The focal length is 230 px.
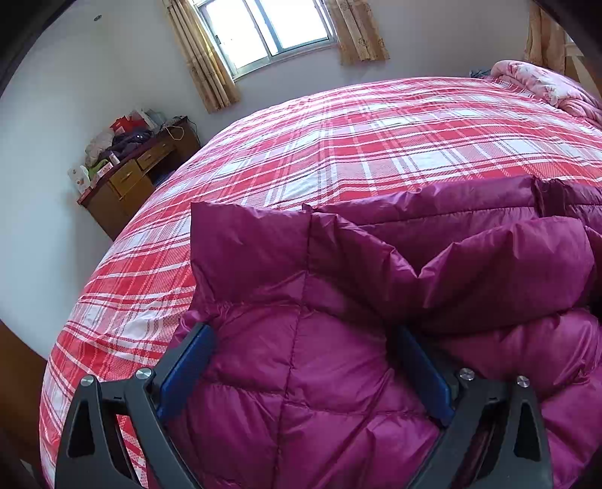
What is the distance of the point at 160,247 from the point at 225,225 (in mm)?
254

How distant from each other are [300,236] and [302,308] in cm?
3.5

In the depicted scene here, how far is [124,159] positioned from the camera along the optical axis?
1.19 meters

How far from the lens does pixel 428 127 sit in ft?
0.94

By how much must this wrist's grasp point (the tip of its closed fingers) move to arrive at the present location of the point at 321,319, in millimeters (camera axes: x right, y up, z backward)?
(9, 7, 24)

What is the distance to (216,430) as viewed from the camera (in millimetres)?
74

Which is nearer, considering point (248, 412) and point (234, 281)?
point (248, 412)

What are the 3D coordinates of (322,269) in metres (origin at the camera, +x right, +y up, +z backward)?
(0.009, -0.005, -0.115)

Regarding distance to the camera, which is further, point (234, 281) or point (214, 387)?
point (234, 281)

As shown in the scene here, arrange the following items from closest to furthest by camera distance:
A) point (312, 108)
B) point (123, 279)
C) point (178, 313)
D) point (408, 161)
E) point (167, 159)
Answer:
point (178, 313), point (408, 161), point (123, 279), point (312, 108), point (167, 159)

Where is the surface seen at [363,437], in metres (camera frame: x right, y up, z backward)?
(0.022, -0.065, -0.064)

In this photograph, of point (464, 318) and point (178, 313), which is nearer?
point (464, 318)

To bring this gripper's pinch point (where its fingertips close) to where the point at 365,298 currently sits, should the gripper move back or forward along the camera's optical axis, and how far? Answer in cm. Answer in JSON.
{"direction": "back", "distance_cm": 2.4}

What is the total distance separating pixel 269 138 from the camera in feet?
1.58

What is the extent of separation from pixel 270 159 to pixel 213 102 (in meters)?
1.87

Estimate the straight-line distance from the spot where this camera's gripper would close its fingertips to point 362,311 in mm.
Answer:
38

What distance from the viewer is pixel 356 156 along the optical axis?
27.3 cm

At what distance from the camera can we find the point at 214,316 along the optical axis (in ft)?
0.38

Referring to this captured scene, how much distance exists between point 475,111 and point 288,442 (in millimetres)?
560

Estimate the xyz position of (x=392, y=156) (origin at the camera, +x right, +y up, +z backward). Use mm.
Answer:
(109, 126, -250)

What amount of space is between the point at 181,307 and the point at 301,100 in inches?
39.13

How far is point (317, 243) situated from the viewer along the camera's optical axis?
11.4 cm

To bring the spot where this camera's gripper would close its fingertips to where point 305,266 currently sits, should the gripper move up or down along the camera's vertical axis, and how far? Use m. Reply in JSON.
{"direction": "up", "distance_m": 0.031}

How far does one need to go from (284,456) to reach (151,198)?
71.6 centimetres

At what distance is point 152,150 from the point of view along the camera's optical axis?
4.756 feet

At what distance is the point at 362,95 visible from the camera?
23.33 inches

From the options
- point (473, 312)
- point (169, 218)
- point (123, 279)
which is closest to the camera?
point (473, 312)
